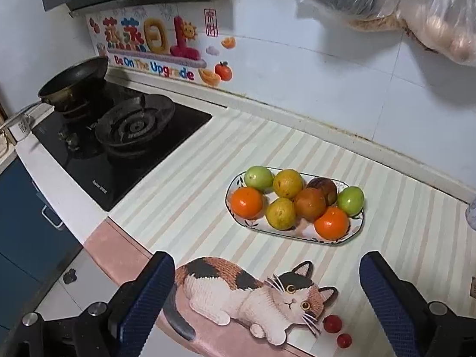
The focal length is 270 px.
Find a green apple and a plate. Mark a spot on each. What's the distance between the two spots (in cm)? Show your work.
Green apple: at (351, 199), depth: about 48.9 cm
Plate: at (305, 233), depth: about 49.8 cm
Difference across the image: about 10.7 cm
Depth difference = 49.8 - 48.9 = 0.9 cm
Straight-line distance = sqrt(difference across the image^2 + depth difference^2) = sqrt(10.7^2 + 0.9^2) = 10.7 cm
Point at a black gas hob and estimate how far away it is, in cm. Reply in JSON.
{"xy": [107, 174], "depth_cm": 60.4}
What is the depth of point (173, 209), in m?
0.54
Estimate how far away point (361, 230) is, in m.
0.51
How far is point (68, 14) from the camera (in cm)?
73.8
